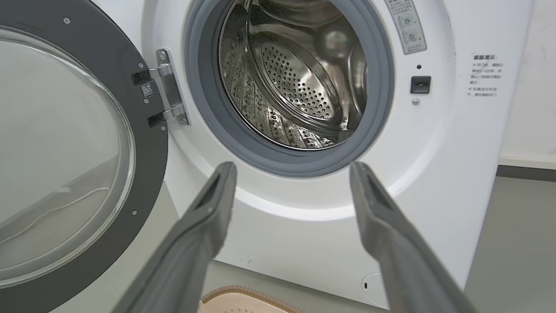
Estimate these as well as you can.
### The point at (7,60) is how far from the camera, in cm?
36.7 centimetres

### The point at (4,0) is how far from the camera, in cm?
34.9 centimetres

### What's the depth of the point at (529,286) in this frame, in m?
0.600 metres

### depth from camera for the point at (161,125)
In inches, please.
21.1 inches

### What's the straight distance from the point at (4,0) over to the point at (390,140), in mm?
535 millimetres

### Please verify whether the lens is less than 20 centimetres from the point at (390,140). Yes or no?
no

